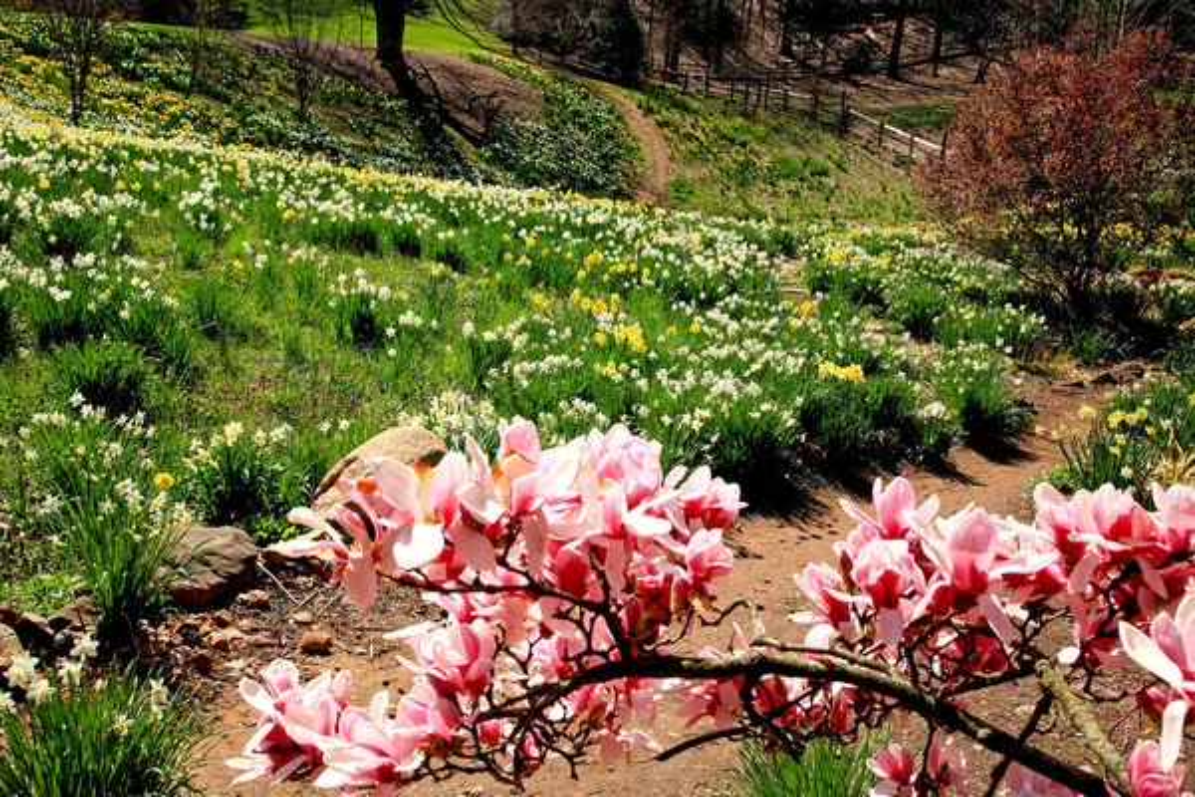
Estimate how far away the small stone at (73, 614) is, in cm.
284.2
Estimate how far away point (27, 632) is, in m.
2.729
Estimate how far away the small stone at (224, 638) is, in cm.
312.5
